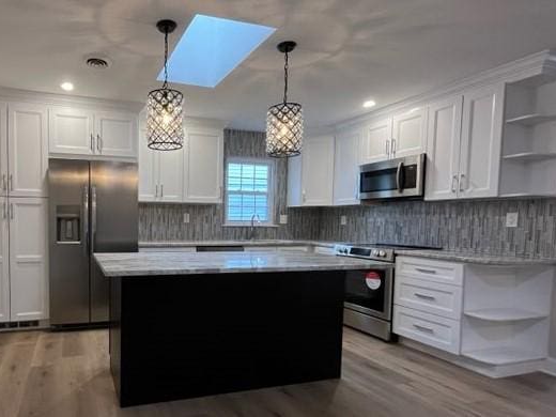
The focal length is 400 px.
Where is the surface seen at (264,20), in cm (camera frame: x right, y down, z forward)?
(-8, -108, 228)

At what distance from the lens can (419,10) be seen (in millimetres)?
2179

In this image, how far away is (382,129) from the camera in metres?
4.27

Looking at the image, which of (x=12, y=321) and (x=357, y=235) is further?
(x=357, y=235)

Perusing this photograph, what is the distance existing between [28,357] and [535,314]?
3.94m

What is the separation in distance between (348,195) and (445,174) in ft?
4.43

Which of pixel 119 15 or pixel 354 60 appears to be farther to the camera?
pixel 354 60

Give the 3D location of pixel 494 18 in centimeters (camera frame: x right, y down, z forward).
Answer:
(122, -107, 228)

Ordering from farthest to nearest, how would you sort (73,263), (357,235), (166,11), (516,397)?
1. (357,235)
2. (73,263)
3. (516,397)
4. (166,11)

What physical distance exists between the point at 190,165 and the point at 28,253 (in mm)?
1917

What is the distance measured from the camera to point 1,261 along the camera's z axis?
362 cm

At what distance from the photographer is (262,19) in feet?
7.43

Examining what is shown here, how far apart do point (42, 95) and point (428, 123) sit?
368 centimetres

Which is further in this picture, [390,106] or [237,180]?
[237,180]

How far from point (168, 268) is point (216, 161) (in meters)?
2.90

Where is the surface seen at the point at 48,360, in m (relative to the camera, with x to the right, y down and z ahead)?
(-1.77, 1.17, 2.98)

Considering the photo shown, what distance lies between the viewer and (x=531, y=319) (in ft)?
10.3

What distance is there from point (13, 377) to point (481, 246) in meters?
3.83

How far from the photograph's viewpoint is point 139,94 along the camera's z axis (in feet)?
12.4

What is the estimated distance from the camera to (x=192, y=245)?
4.42m

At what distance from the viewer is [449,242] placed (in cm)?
389

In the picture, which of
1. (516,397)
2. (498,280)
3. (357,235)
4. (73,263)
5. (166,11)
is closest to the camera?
(166,11)

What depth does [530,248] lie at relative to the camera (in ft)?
10.6
